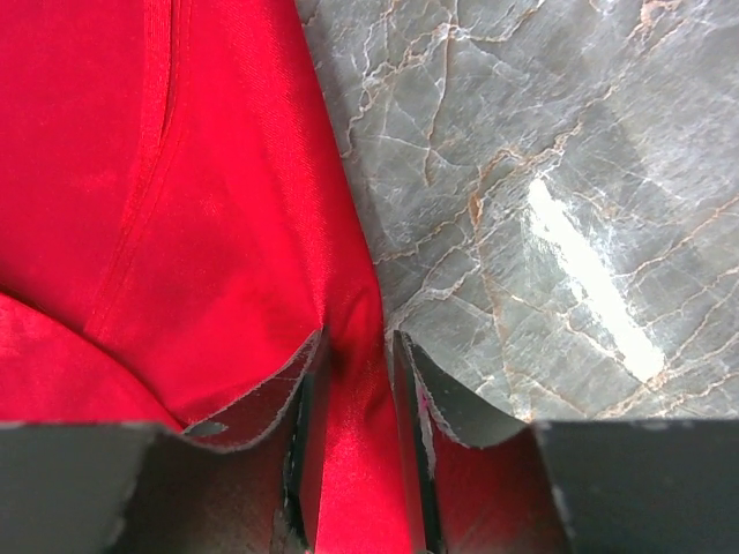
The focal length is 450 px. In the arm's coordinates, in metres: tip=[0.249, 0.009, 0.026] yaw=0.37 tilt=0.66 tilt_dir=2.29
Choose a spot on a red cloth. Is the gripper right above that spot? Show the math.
Red cloth: at (180, 233)
Where the gripper would land: (367, 332)
Error right in the picture ≈ -0.072 m
Error up in the picture ≈ 0.032 m
Picture right, in the arm's axes = (cos(yaw), sin(yaw)) = (cos(0.37), sin(0.37)) = (0.932, 0.362)
Picture up, in the arm's axes = (-sin(yaw), cos(yaw)) = (-0.362, 0.932)
Move = error right × picture right + error up × picture up = -0.072 × (0.932, 0.362) + 0.032 × (-0.362, 0.932) = (-0.079, 0.004) m
Goal = tip + move = (0.249, 0.009) + (-0.079, 0.004) = (0.170, 0.013) m
Distance to move = √((-0.079)² + 0.004²) = 0.079 m
Lined up (within 0.02 m)? 0.079 ≥ 0.02, so no
